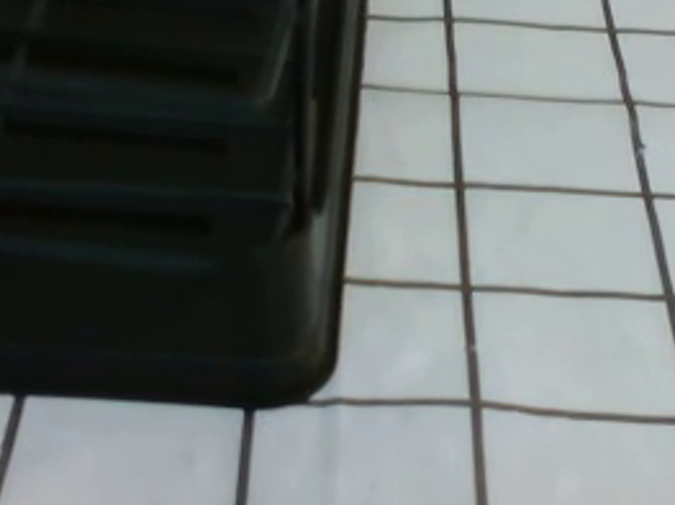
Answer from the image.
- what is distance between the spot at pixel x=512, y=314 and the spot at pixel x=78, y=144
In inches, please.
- It comes to 4.6 inches.
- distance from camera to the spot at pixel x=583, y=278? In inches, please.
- Approximately 15.8 inches.
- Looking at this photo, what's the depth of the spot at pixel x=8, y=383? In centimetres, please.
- Maybe 36.1 centimetres.
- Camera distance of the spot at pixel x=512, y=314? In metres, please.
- About 0.389 metres.
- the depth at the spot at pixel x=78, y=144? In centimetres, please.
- 39.2 centimetres, roughly.
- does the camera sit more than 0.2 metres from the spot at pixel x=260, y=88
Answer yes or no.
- yes
